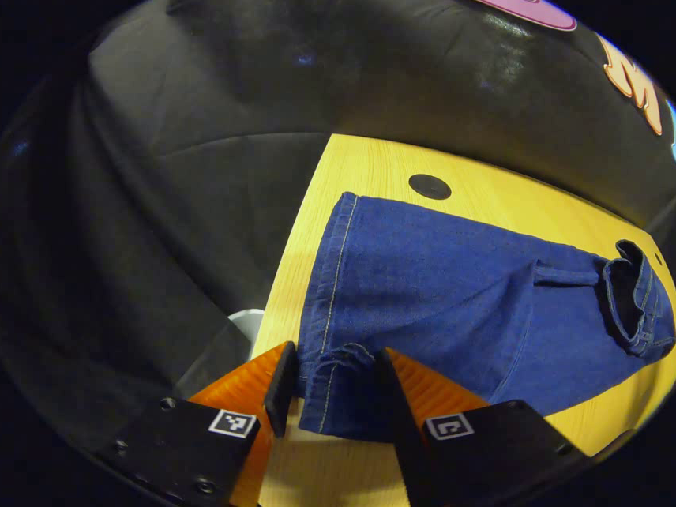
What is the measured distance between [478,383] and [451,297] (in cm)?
7.2

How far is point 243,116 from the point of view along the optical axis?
1.006 feet

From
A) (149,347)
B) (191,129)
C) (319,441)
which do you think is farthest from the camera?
(149,347)

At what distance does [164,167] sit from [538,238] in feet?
1.847

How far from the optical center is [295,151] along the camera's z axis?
0.377m

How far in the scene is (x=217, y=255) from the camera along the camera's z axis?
550 millimetres

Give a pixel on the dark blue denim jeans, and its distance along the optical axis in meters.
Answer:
(470,306), 0.157 meters

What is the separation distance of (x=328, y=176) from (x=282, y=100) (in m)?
0.165

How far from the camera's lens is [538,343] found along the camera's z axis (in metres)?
0.134

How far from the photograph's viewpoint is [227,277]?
2.040 ft

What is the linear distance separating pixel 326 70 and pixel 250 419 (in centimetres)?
38.5

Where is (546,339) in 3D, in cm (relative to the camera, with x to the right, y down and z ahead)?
(16.2, 7.6, 13.6)

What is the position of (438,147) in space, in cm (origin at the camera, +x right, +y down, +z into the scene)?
(16.2, -19.6, 35.3)

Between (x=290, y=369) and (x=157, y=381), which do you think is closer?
(x=290, y=369)

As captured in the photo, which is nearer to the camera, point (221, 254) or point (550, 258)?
point (550, 258)

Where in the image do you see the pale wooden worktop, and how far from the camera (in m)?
[382,168], 0.301 m

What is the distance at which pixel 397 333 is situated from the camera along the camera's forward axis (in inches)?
5.70

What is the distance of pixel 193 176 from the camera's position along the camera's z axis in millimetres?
373

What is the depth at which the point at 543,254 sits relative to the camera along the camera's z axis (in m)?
0.205
